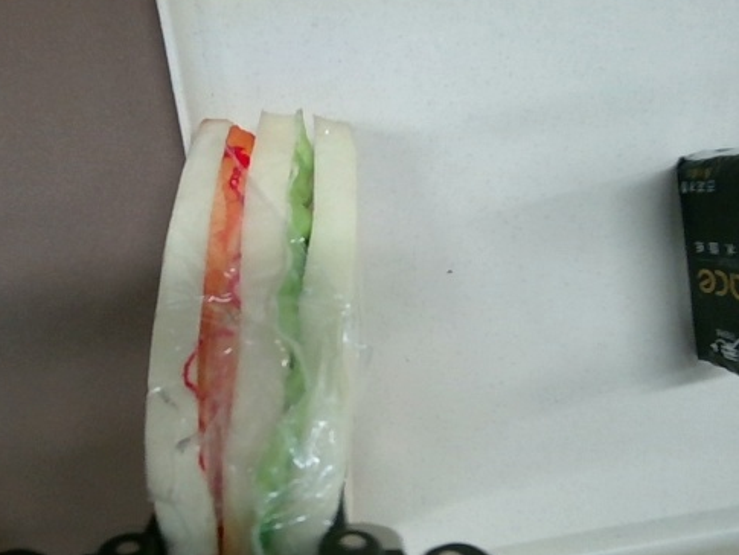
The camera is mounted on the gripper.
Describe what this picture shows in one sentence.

A plastic-wrapped sandwich with red-orange and green fillings is seen at the black gripper jaws over a white tray-like surface, with a black package partly visible at the right.

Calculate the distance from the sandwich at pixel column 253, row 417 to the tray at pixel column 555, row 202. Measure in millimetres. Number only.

146

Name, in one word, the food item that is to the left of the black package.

Sandwich

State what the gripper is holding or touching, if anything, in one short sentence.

The gripper is holding a wrapped sandwich.

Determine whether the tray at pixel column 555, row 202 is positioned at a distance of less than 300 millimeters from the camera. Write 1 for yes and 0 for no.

1

